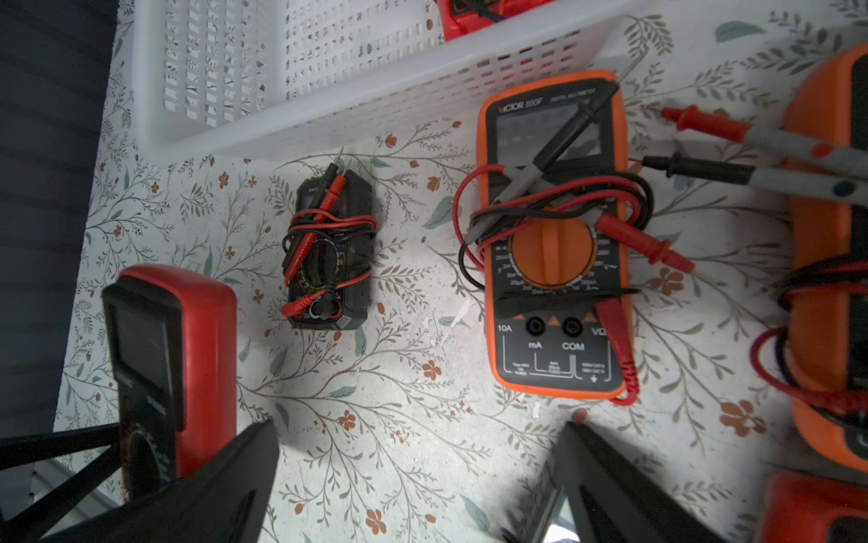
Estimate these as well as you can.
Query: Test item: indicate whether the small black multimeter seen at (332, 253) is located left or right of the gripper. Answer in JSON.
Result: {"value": "left"}
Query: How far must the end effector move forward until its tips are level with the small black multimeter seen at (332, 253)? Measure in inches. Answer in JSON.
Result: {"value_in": 6.3}
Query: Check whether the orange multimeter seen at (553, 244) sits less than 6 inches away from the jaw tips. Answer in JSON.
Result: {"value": true}
